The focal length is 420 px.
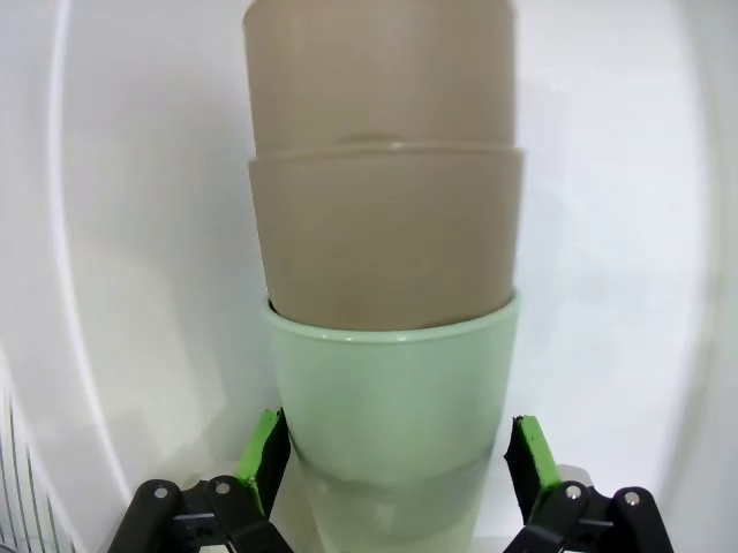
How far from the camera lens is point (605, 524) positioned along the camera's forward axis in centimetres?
7.6
